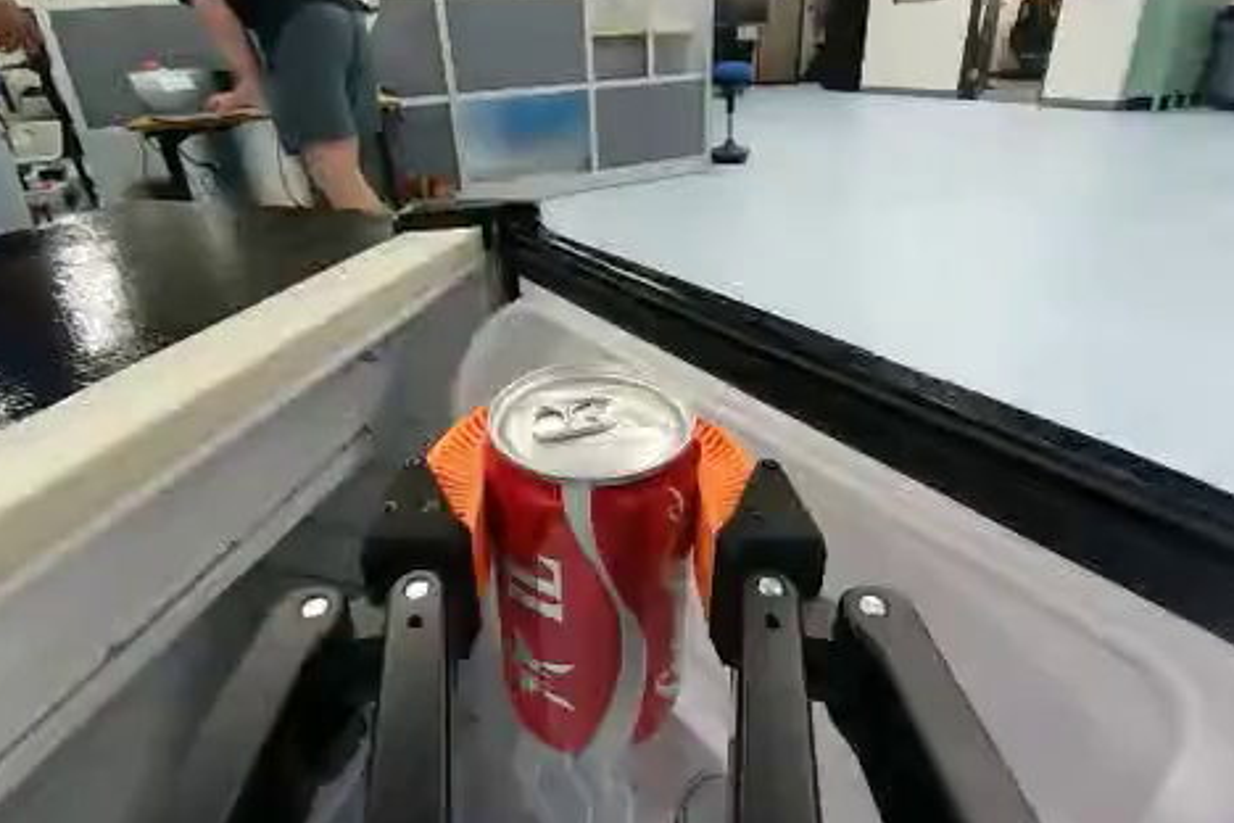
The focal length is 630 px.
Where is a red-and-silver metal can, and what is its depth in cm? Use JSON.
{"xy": [589, 444], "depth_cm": 16.4}
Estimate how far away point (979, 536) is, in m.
0.212
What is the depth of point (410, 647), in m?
0.114
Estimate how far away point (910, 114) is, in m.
6.521
